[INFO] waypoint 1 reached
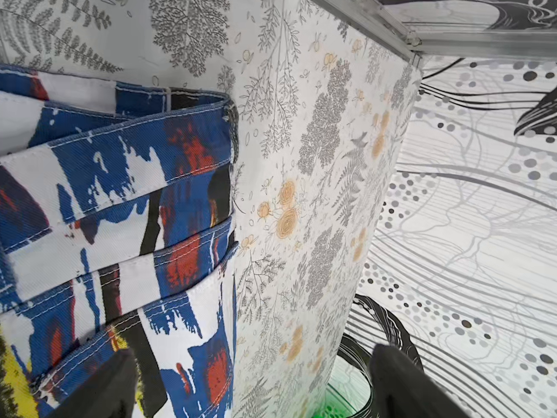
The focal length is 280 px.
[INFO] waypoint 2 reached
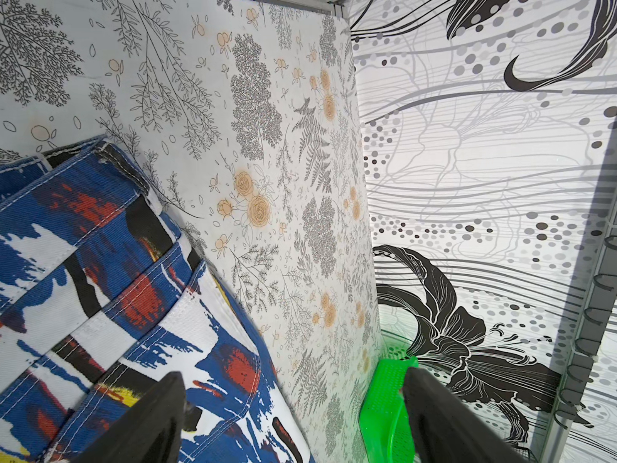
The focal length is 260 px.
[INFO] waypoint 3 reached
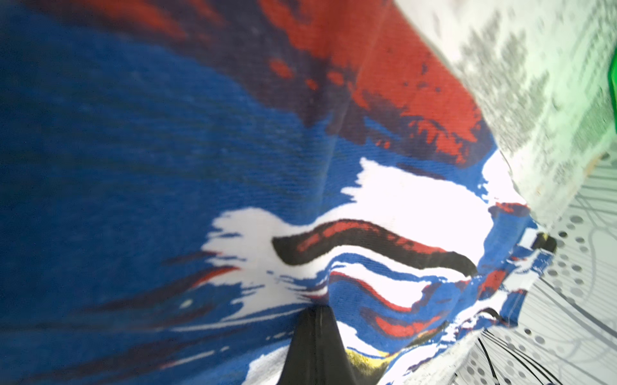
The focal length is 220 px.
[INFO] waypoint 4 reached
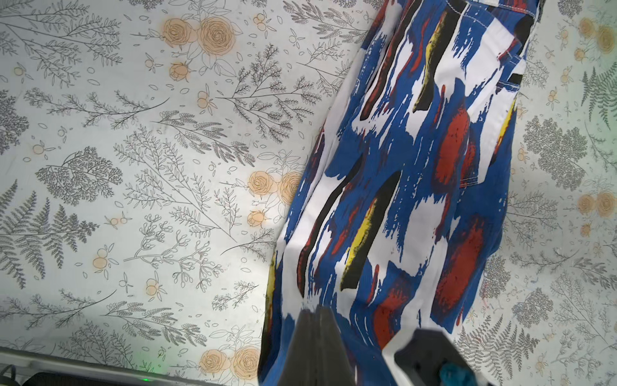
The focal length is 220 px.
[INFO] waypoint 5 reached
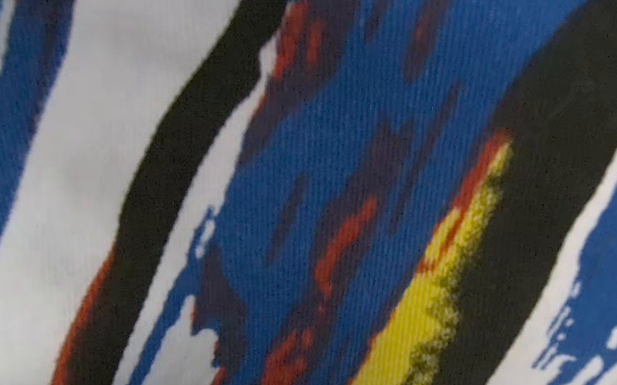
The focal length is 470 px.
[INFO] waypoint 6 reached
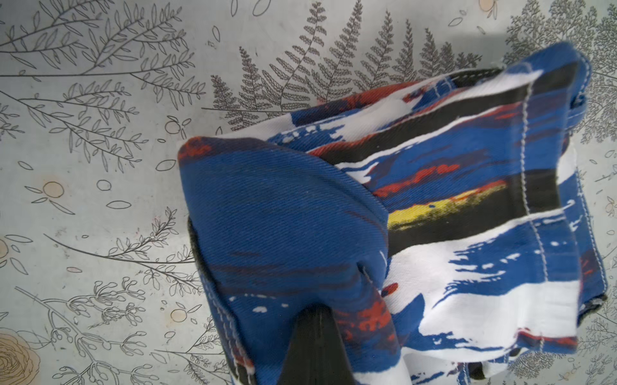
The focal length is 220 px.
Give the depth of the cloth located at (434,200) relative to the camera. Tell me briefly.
I'd estimate 10.7 cm.
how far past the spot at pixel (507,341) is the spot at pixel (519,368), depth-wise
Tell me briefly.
Around 7.2 cm deeper.
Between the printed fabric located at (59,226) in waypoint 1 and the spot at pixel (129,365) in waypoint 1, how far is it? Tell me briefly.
Just about 8.6 cm.
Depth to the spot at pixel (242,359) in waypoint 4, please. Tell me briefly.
Close to 26.1 cm.
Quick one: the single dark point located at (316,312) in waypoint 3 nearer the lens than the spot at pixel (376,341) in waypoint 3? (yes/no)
Yes
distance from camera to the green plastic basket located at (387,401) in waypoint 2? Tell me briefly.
Roughly 69.7 cm from the viewpoint.
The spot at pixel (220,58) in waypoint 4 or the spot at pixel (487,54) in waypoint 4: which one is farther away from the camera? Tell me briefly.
The spot at pixel (487,54) in waypoint 4, I'd say.
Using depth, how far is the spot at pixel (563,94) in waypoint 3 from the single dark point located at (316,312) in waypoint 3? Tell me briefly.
Somewhere around 20.7 cm.
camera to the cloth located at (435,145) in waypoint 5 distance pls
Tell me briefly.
The cloth located at (435,145) in waypoint 5 sits about 8.6 cm away.
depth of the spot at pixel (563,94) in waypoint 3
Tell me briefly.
Looks like 14.5 cm.
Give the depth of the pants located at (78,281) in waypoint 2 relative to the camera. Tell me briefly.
Roughly 16.2 cm from the viewpoint.
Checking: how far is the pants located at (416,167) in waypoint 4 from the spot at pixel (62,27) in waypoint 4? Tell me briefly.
Approximately 40.9 cm.
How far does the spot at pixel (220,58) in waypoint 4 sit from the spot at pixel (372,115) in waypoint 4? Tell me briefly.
Around 18.6 cm, point to point.
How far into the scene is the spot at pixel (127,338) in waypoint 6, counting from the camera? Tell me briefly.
About 13.0 cm from the camera.
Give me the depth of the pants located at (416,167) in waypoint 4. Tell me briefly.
I'd estimate 27.7 cm.
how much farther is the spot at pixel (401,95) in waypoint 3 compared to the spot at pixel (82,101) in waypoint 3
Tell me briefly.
Depth difference is 3.2 cm.
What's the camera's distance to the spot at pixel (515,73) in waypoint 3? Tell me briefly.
Close to 10.3 cm.
